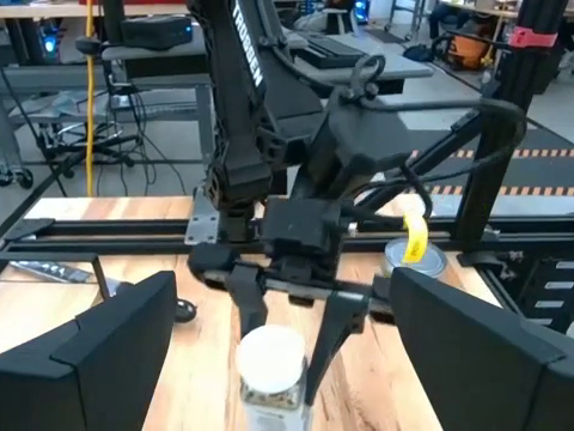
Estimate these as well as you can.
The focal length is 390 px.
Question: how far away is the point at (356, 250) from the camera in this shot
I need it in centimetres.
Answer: About 64.5 centimeters.

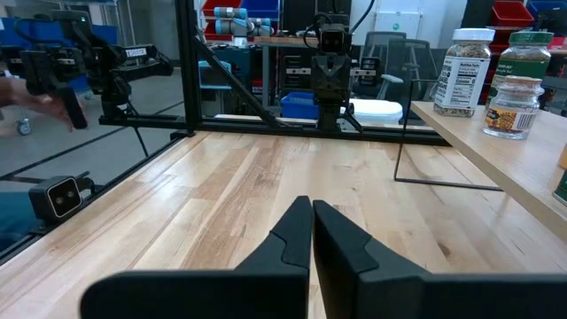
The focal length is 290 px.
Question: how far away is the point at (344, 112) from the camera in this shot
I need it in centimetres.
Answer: About 79.3 centimeters.

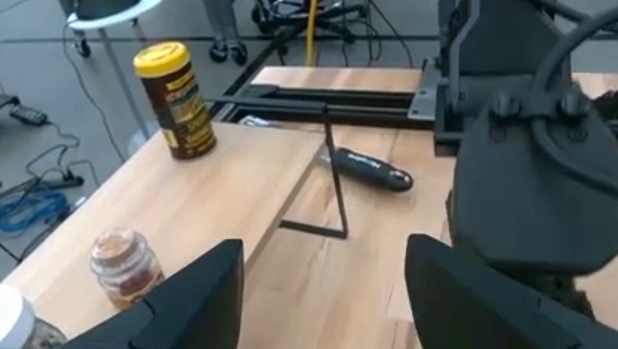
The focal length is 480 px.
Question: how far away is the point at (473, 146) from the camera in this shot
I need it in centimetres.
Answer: About 19.1 centimeters.

